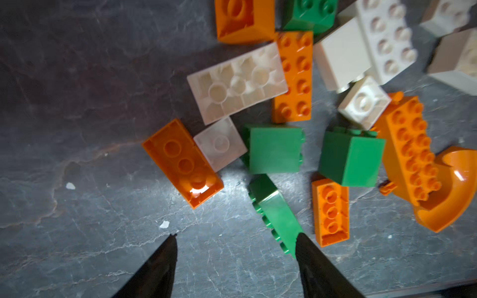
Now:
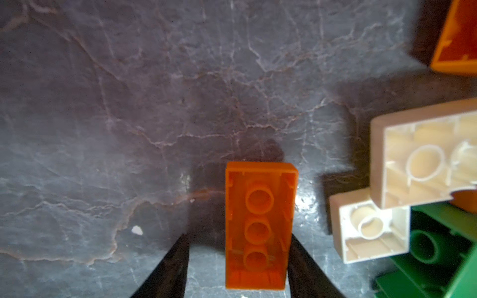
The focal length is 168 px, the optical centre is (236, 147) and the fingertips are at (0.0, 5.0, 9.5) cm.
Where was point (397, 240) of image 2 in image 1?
[238, 145]
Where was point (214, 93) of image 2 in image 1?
[102, 77]
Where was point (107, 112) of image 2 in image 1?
[27, 102]
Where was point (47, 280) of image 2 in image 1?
[4, 246]
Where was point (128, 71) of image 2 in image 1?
[37, 71]
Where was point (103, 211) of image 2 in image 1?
[40, 176]
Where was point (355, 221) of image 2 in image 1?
[210, 142]
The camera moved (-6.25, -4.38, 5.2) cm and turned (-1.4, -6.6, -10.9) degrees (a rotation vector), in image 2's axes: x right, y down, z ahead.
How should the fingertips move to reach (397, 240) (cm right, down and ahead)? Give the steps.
Same point in image 1: (238, 145)
Lens distortion: small
With the camera's turn undone = (238, 145) rotated by (1.4, 6.6, 10.9) degrees = (258, 143)
Parallax in x = 258 − 397 = -139 px
Pixels from centre = 258 − 236 = 22 px
Depth = (focal length × move right − pixels from centre × move ahead) ÷ parallax = (168 × (-6.25) − 22 × 5.2) ÷ (-139) = (-1050 − 114.4) ÷ (-139) = -1164.4 ÷ (-139) = 8.4 cm
Right of the camera ≈ 8.1 cm
Down from the camera ≈ 4.4 cm
Offset = (right, down, depth) − fingertips = (8.1, 4.4, 8.4) − (0.0, 5.0, 9.5) = (8.1, -0.6, -1.1) cm
Would closing now pinch that exact spot? no
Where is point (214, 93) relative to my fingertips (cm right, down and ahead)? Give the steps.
Same point in image 1: (102, 77)
Lens distortion: small
With the camera's turn undone = (102, 77) rotated by (1.4, 6.6, 10.9) degrees = (144, 57)
Parallax in x = 144 − 214 = -70 px
Pixels from centre = 144 − 236 = -92 px
Depth = (focal length × move right − pixels from centre × move ahead) ÷ parallax = (168 × (-6.25) − (-92) × 5.2) ÷ (-70) = (-1050 − (-478.4)) ÷ (-70) = -571.6 ÷ (-70) = 8.2 cm
Right of the camera = (x − centre x) × depth ÷ focal length = (214 − 236) × 8.2 ÷ 168 = -1.1 cm
Down from the camera = (y − centre y) × depth ÷ focal length = (93 − 147) × 8.2 ÷ 168 = -2.6 cm
Offset = (right, down, depth) − fingertips = (-1.1, -2.6, 8.2) − (0.0, 5.0, 9.5) = (-1.1, -7.6, -1.3) cm
Would closing now pinch that exact spot? no
